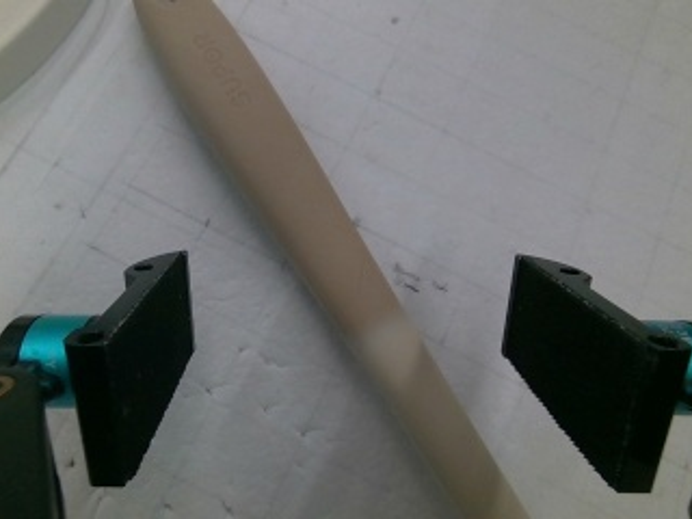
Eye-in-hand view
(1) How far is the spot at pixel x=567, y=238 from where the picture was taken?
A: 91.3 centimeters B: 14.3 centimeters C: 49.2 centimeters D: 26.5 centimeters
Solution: B: 14.3 centimeters
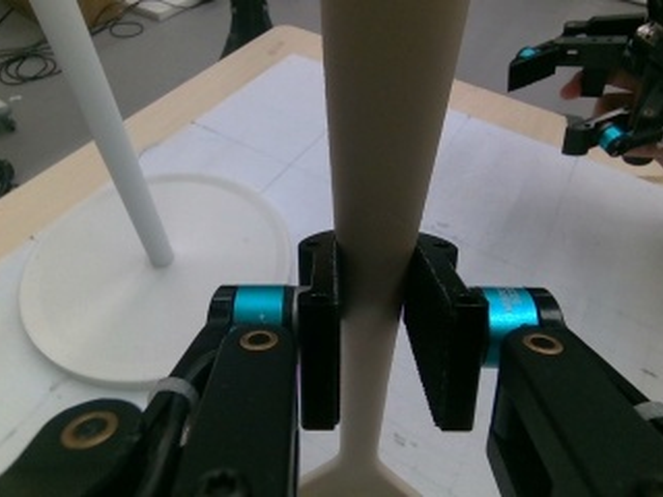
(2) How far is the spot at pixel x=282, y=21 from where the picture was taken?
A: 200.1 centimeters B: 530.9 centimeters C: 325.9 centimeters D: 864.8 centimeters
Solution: A: 200.1 centimeters
